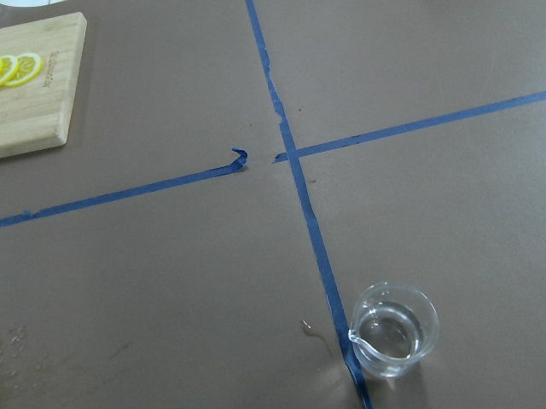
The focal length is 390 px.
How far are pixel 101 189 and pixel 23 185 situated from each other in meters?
0.090

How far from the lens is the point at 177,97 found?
17.96 inches

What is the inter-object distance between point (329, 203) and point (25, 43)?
1.535 ft

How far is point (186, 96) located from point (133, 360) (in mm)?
288

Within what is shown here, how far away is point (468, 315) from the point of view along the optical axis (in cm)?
29.1

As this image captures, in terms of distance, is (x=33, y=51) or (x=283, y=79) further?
(x=33, y=51)

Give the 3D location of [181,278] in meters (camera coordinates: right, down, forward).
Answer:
(-0.078, 0.064, 0.334)

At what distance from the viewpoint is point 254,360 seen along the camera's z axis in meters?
0.291

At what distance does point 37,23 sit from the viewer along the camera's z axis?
1.789 ft

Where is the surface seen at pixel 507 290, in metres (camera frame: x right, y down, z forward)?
(0.176, 0.066, 0.297)

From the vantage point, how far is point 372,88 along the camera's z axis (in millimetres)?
428

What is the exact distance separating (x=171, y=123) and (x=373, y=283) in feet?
0.895

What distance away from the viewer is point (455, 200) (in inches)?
13.51

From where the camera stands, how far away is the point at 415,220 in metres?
0.337

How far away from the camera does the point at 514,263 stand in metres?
0.308

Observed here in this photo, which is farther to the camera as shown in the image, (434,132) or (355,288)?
(434,132)

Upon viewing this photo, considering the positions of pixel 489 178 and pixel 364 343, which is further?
pixel 489 178
